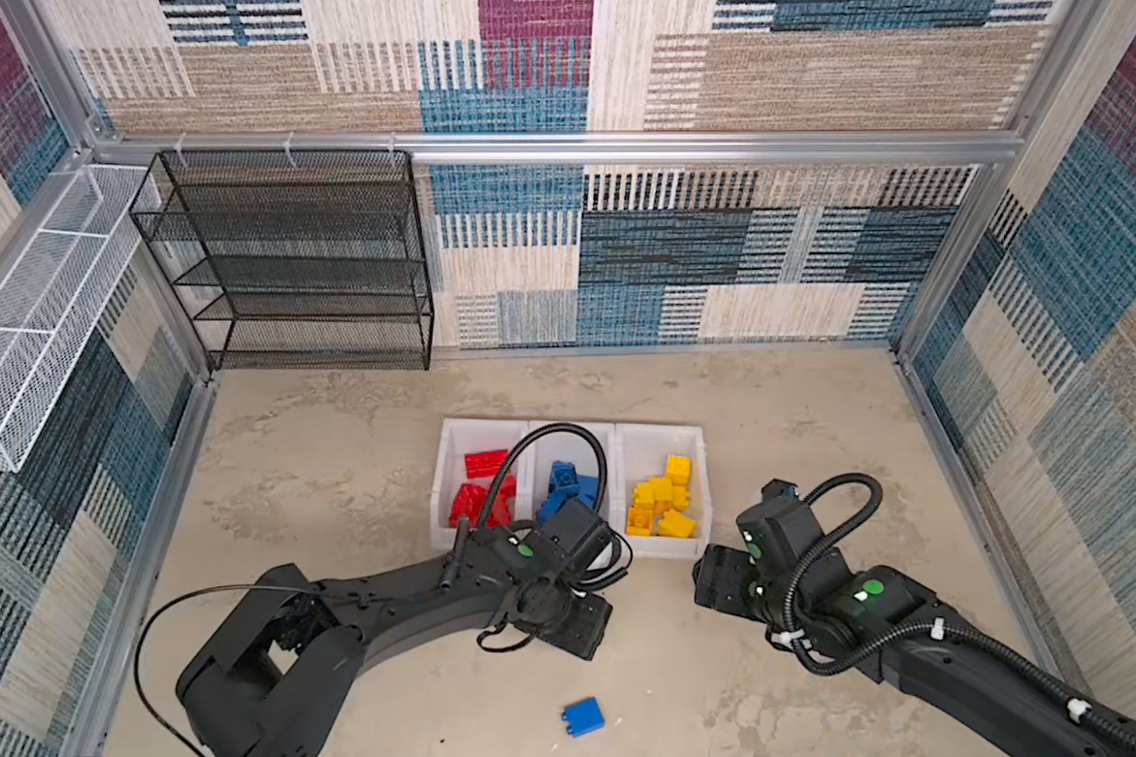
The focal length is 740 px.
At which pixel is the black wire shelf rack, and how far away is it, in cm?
(280, 259), 111.8 cm
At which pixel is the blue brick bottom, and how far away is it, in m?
(581, 717), 0.852 m
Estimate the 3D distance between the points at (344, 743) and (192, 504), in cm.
42.6
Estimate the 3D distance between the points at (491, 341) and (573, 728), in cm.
64.8
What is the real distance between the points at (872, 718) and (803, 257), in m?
0.665
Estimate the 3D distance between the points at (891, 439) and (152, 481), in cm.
112.0
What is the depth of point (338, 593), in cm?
51.4
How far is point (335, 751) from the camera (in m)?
0.837
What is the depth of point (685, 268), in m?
1.153
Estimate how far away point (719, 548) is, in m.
0.771
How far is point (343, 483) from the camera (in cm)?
107.7
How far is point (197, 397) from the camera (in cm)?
123.4
